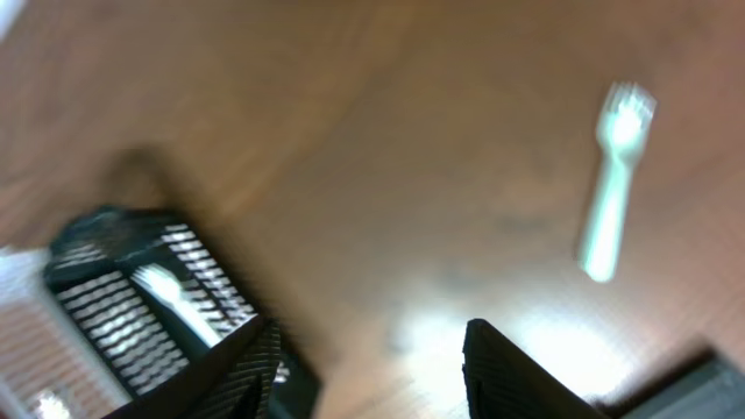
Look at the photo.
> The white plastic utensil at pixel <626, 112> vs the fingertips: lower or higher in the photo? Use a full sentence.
In the photo, the white plastic utensil at pixel <626, 112> appears higher than the fingertips.
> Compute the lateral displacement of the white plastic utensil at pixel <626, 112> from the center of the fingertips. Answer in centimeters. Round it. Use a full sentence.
The lateral shift required before the jaws line up with the white plastic utensil at pixel <626, 112> is 22 cm right.
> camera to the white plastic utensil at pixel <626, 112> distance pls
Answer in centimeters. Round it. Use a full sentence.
Measured from the camera, the white plastic utensil at pixel <626, 112> is 32 cm away.
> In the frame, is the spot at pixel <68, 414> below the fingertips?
Yes.
